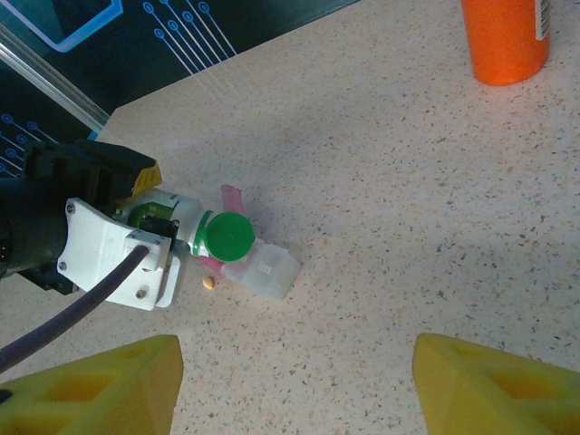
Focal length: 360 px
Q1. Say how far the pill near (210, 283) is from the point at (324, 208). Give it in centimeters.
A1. 12 centimeters

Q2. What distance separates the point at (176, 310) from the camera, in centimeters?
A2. 33 centimeters

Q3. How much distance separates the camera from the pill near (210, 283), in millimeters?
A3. 324 millimeters

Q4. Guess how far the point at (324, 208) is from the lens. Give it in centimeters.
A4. 31 centimeters

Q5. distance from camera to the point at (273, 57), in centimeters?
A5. 52 centimeters

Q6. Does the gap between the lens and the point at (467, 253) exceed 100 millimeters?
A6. Yes

